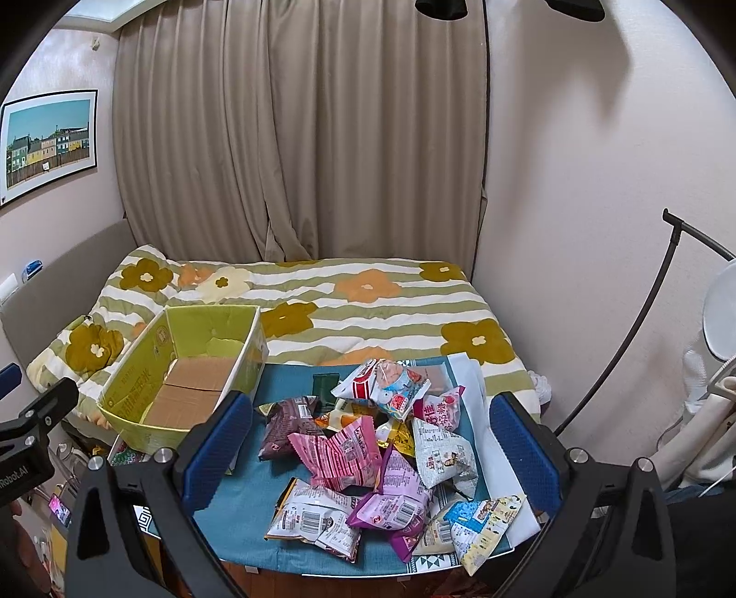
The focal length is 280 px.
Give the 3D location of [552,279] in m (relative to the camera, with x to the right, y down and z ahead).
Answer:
(0.660, -0.126, 0.855)

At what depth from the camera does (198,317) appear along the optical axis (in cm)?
52.6

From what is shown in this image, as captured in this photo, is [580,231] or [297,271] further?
[297,271]

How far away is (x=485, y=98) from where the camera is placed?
3.622 feet

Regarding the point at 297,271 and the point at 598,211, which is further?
the point at 297,271

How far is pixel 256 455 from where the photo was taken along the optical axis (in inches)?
15.22

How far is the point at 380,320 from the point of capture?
1.017m

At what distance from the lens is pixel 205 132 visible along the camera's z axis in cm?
106.4

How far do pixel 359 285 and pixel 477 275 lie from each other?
70.0 cm

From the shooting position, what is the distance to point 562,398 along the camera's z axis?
754 mm

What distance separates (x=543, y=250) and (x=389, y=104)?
104.9cm

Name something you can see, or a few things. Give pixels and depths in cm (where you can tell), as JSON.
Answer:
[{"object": "red band", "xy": [391, 382]}, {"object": "box", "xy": [184, 391], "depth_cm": 47.2}, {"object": "snack packets", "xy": [368, 451], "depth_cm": 34.2}, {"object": "maroon packet", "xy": [288, 426], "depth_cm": 36.8}]

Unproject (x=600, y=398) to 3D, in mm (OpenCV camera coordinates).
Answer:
(667, 242, 581)

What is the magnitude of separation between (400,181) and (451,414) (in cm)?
131.7

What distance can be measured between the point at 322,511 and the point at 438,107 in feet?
5.473

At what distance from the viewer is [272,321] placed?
98.3 centimetres

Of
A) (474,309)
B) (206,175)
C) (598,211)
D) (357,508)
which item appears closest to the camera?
(357,508)

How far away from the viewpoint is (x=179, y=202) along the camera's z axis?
124.9cm
